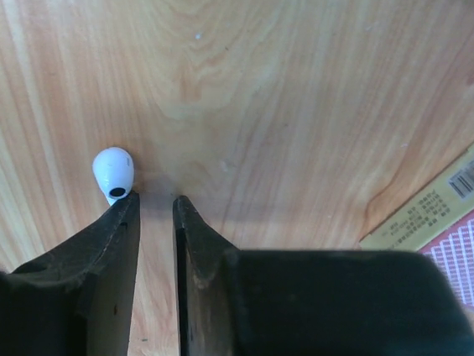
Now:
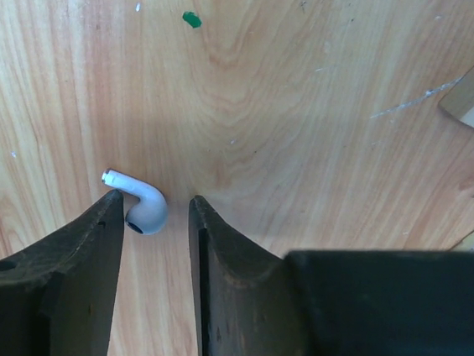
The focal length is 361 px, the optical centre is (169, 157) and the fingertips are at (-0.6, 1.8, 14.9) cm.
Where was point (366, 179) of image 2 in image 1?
[359, 77]
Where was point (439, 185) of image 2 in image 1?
[444, 80]
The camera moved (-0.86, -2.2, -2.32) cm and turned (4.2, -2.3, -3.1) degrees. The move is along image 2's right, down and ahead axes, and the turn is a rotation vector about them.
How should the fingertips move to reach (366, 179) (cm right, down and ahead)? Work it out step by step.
Match in image 1: (359, 77)
Lens distortion: small
With the camera's turn undone = (359, 77) rotated by (-4.2, 2.3, 3.1) degrees = (379, 114)
Disparity in y = 114 − 179 = -65 px
Pixels from centre = 114 − 157 = -43 px
Depth = (focal length × move down − pixels from centre × move ahead) / disparity = (361 × (-2.2) − (-43) × (-2.32)) / (-65) = (-794.2 − 99.76) / (-65) = -893.96 / (-65) = 13.8 cm
Right of the camera = (x − centre x) × depth / focal length = (366 − 169) × 13.8 / 361 = 7.5 cm
Down from the camera = (y − centre y) × depth / focal length = (179 − 157) × 13.8 / 361 = 0.8 cm
From the fingertips = (right, down, depth) − fingertips = (7.5, 0.8, 13.8) − (-0.6, 1.8, 14.9) = (8.1, -1.0, -1.1) cm
Between the fingers? no
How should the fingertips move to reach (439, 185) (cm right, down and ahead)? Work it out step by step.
Match in image 1: (444, 80)
Lens distortion: small
With the camera's turn undone = (444, 80) rotated by (-4.2, 2.3, 3.1) degrees = (467, 121)
Disparity in y = 121 − 185 = -64 px
Pixels from centre = 121 − 157 = -36 px
Depth = (focal length × move down − pixels from centre × move ahead) / disparity = (361 × (-2.2) − (-36) × (-2.32)) / (-64) = (-794.2 − 83.52) / (-64) = -877.72 / (-64) = 13.7 cm
Right of the camera ≈ 10.4 cm
Down from the camera ≈ 1.1 cm
From the fingertips = (right, down, depth) − fingertips = (10.4, 1.1, 13.7) − (-0.6, 1.8, 14.9) = (11.0, -0.7, -1.2) cm
Between the fingers? no
